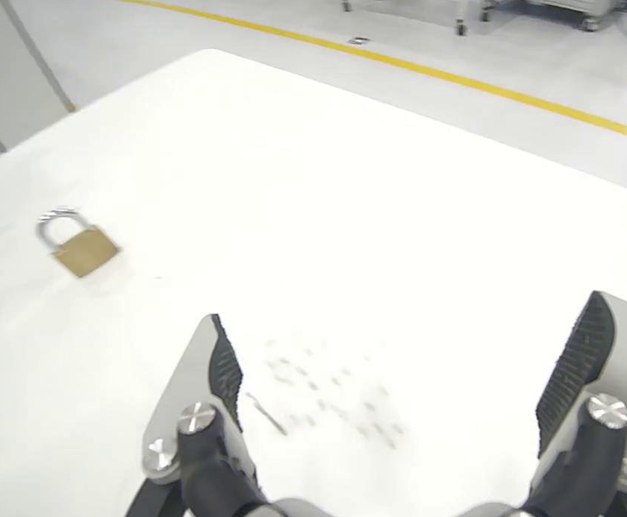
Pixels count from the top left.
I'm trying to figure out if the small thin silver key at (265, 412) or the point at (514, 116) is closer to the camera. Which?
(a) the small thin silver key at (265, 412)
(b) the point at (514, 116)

(a)

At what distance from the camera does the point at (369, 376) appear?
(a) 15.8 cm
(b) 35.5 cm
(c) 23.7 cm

(c)

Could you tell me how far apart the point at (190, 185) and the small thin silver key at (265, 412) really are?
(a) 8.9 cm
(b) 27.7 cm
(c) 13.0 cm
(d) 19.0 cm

(b)

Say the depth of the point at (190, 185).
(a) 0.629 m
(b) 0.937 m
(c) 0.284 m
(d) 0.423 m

(d)

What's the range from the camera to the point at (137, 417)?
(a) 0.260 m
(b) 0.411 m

(a)

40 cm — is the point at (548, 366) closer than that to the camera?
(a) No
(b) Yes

(b)

